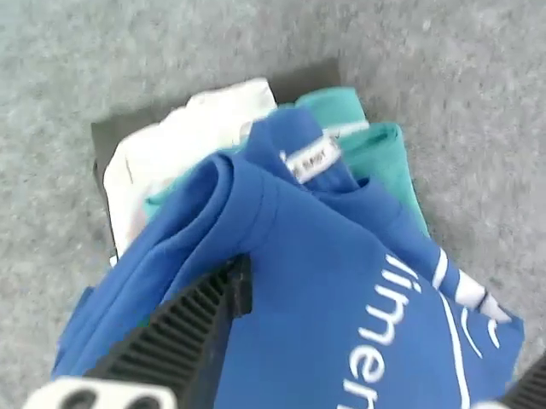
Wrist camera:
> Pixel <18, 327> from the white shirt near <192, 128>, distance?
About 16.6 cm
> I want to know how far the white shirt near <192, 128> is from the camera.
About 21.2 cm
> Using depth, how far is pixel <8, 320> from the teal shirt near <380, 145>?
About 24.5 cm
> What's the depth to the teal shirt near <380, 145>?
About 19.0 cm
